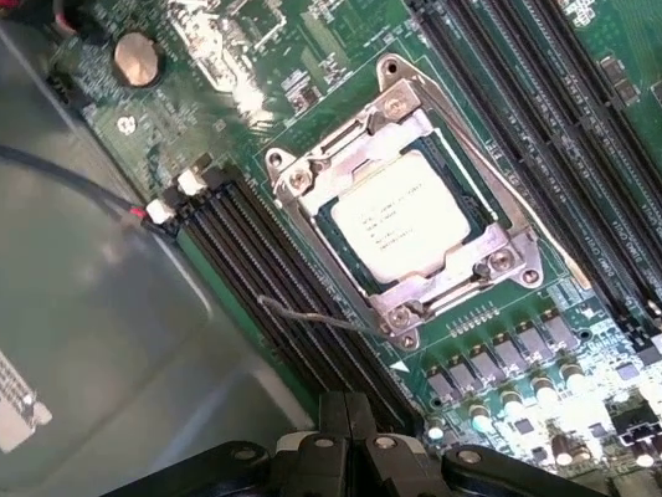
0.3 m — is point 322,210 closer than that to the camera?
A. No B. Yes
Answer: B
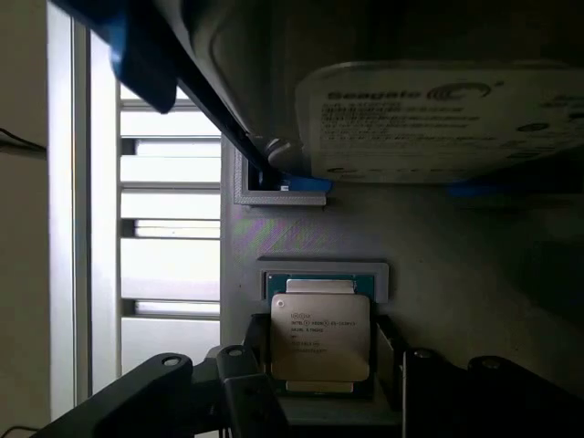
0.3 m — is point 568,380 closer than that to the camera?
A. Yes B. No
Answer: A
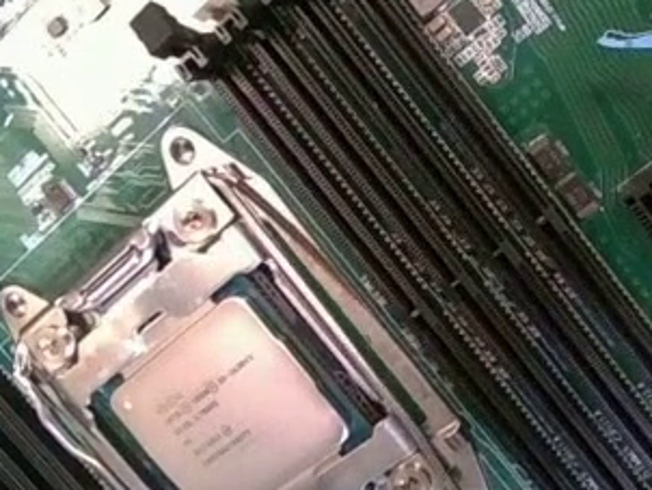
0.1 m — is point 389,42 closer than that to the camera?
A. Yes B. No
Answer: B
